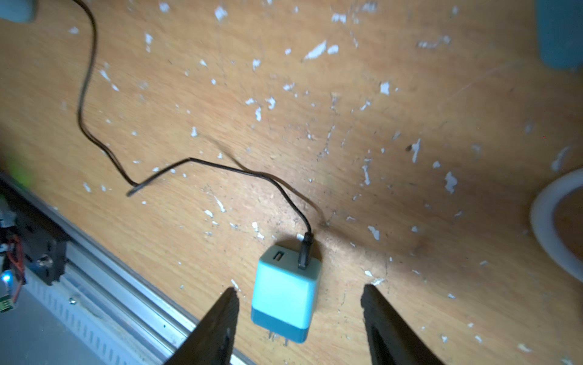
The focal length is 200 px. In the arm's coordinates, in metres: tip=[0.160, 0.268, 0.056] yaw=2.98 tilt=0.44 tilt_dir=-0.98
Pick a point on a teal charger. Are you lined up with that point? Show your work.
Teal charger: pixel (284, 284)
Where the gripper would land: (317, 249)
Error right in the image ≈ -0.015 m
Error up in the image ≈ -0.013 m
Image right, in the arm's axes = (cos(yaw), sin(yaw)) = (cos(2.98), sin(2.98)) = (-0.987, 0.161)
Image up, in the arm's axes = (-sin(yaw), cos(yaw)) = (-0.161, -0.987)
Move = error right · image right + error up · image up = -0.015 · (-0.987, 0.161) + (-0.013) · (-0.161, -0.987) = (0.017, 0.010) m
Target = tip + move = (0.160, 0.268) + (0.017, 0.010) = (0.177, 0.278) m
Distance to move = √(0.017² + 0.010²) = 0.01972 m
Lined up (within 0.02 m)? 0.01972 < 0.02, so yes
